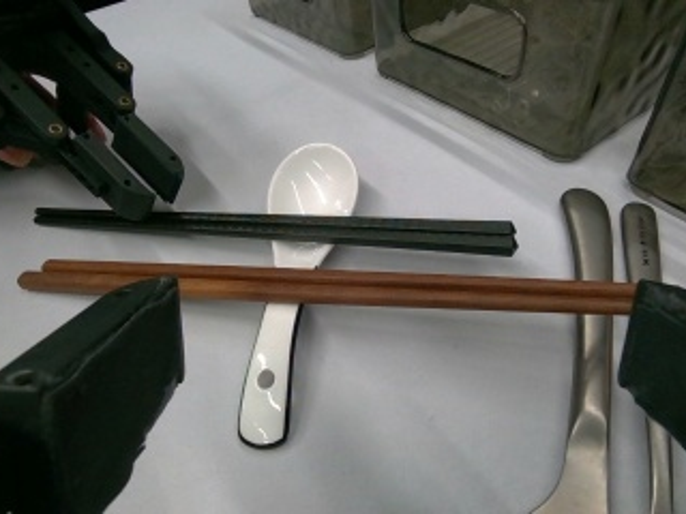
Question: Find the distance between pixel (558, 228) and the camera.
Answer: It's roughly 19.5cm from the lens.

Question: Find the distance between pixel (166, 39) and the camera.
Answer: It's roughly 40.5cm from the lens.

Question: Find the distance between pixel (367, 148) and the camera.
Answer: It's roughly 25.3cm from the lens.

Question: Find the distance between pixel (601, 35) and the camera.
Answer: It's roughly 17.7cm from the lens.

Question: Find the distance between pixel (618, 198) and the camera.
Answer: It's roughly 20.1cm from the lens.

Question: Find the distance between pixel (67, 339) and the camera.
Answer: It's roughly 6.4cm from the lens.

